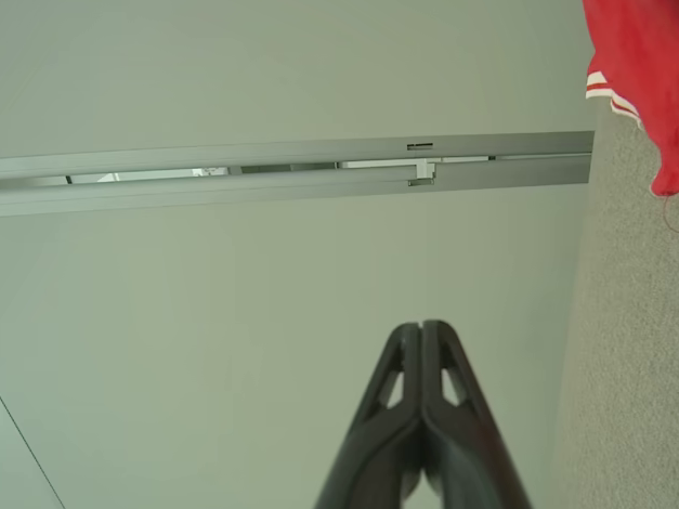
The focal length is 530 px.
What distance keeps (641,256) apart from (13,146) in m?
0.581

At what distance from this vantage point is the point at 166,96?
53.9 centimetres

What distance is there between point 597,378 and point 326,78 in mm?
368

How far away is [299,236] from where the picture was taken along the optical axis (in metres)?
0.589

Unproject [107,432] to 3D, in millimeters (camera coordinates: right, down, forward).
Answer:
(-295, 230, 706)

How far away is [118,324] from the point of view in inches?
25.31

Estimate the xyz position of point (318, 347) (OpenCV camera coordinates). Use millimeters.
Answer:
(-22, 108, 623)

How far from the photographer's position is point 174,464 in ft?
2.335

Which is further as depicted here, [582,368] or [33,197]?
[33,197]

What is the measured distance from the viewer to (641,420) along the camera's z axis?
0.830ft

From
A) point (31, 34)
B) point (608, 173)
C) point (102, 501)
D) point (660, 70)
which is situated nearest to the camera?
point (660, 70)

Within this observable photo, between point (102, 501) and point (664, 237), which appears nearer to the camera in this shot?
point (664, 237)

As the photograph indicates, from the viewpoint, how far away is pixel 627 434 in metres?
0.269

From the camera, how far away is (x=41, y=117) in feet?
1.831

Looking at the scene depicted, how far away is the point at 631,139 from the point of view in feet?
0.830

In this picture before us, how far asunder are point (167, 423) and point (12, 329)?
0.207m

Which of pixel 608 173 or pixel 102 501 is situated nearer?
pixel 608 173

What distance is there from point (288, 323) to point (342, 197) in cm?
15.6

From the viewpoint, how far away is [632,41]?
0.186 meters

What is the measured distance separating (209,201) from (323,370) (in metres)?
0.231

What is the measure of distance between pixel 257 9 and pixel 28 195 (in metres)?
0.307

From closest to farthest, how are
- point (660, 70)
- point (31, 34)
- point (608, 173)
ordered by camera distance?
1. point (660, 70)
2. point (608, 173)
3. point (31, 34)

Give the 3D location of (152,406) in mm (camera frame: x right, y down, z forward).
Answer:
(-228, 189, 676)
